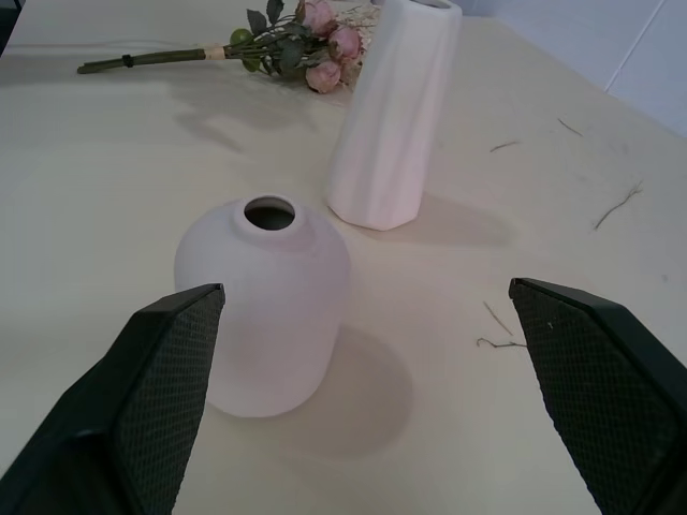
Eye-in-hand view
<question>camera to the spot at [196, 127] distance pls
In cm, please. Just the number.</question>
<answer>36.6</answer>
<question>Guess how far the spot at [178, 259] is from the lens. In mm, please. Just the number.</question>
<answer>162</answer>
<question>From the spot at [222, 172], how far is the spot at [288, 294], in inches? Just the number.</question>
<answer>8.2</answer>
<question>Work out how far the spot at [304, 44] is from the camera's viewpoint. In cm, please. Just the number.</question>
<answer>40.4</answer>
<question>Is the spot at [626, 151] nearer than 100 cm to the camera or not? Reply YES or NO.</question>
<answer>YES</answer>
